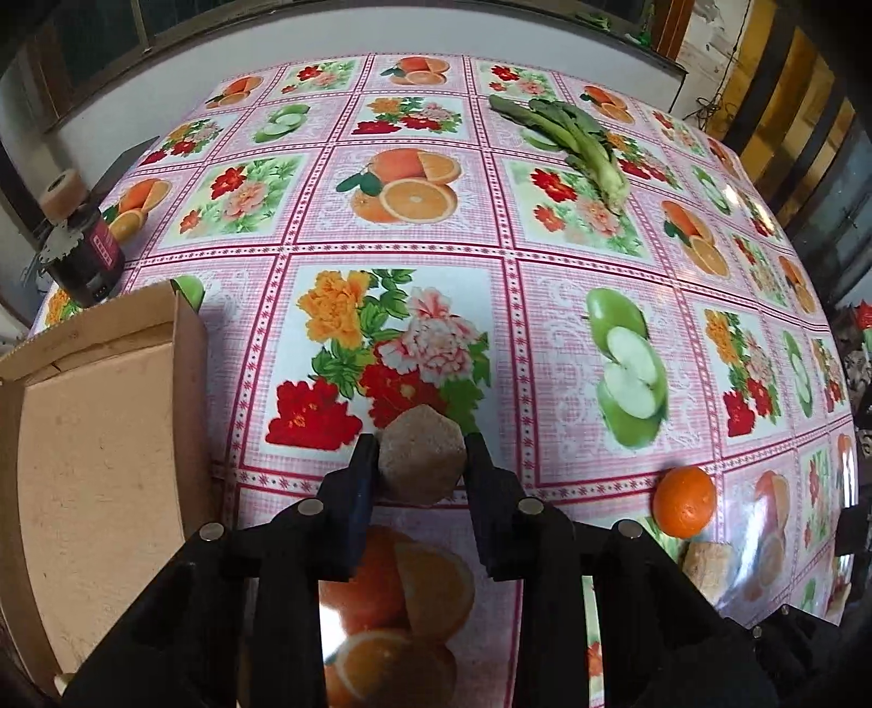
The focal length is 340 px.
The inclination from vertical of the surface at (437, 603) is 89 degrees.
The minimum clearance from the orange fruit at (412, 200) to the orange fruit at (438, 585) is 0.164 metres.
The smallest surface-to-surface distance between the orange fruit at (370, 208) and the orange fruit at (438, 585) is 0.164 metres.
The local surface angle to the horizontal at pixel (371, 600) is 1 degree.
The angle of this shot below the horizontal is 64 degrees.
